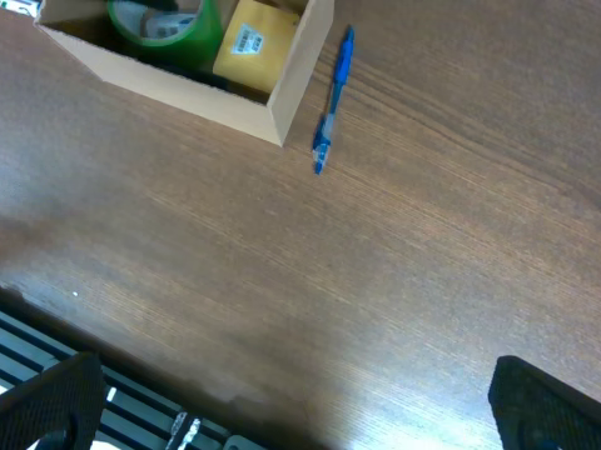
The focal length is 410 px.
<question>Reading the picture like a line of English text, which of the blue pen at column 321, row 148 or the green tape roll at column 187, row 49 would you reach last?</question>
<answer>The blue pen</answer>
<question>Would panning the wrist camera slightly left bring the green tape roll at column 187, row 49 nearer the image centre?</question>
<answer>Yes</answer>
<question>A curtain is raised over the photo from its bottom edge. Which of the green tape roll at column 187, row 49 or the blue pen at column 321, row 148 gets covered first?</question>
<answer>The blue pen</answer>
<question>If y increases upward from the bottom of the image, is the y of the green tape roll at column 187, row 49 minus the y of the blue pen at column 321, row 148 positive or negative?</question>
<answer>Positive</answer>
